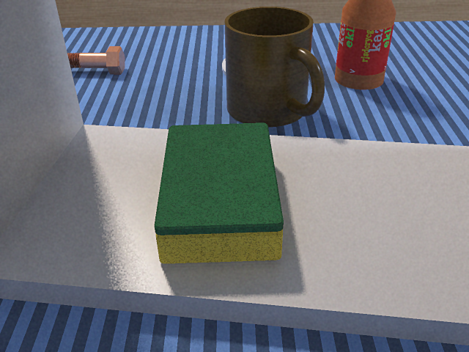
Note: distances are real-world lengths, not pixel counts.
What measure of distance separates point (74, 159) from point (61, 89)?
0.169 feet

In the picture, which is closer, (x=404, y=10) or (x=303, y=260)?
(x=303, y=260)

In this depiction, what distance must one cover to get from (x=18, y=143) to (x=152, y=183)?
87 mm

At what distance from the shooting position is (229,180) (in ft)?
0.94

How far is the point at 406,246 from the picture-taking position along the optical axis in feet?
0.93

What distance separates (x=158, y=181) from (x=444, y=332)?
19.5 centimetres

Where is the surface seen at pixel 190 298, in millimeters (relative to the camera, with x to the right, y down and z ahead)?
(-23, 64, 256)

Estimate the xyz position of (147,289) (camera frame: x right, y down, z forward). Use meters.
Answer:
(-0.046, 0.060, 0.259)

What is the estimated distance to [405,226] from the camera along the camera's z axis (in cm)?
29.5

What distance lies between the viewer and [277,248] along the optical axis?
0.875 feet

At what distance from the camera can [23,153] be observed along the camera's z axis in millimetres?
312

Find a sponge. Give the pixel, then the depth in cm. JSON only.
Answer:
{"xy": [218, 196], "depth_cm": 27.6}

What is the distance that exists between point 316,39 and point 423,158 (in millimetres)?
277

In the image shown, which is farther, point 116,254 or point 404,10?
point 404,10

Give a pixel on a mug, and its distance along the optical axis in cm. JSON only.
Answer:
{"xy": [271, 66], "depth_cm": 38.9}

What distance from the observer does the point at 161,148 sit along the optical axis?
368 millimetres

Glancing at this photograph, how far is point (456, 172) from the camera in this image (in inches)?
13.30

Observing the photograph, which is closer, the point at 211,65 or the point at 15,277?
the point at 15,277

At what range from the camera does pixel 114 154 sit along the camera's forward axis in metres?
0.36
